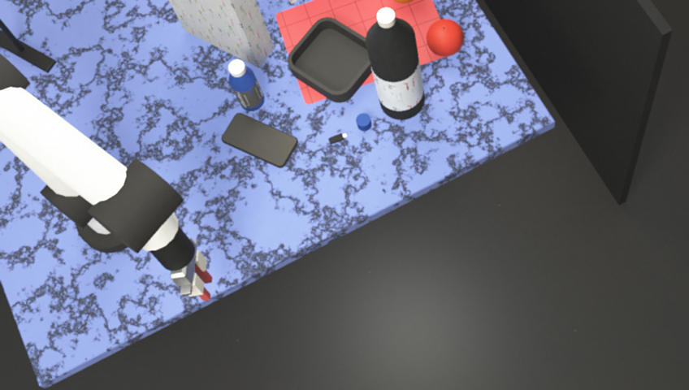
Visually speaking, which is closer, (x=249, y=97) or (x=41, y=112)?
(x=41, y=112)

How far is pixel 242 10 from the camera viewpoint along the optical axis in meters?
1.999

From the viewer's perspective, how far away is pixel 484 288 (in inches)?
103.48

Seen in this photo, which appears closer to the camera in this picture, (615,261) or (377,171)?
(377,171)

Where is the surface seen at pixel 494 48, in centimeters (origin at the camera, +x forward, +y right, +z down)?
(211.9, 29.3, -28.7)

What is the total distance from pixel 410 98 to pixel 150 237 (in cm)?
60.3

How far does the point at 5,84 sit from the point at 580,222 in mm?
1521

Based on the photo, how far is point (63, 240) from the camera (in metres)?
2.092

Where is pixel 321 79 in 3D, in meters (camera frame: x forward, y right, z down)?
(2.142, -0.046, -0.229)

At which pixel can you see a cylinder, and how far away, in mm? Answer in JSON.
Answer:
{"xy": [363, 122], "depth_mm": 2073}

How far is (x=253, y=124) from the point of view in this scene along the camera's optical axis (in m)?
2.120

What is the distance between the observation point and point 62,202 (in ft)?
6.162

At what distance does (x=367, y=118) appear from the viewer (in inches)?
81.71

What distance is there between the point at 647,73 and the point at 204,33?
2.854 ft

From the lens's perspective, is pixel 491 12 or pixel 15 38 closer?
pixel 15 38

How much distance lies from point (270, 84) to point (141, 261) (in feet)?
1.419

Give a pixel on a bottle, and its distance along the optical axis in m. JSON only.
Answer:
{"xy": [245, 86], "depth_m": 2.051}

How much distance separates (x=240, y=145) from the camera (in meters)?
2.107

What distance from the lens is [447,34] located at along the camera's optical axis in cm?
206.9
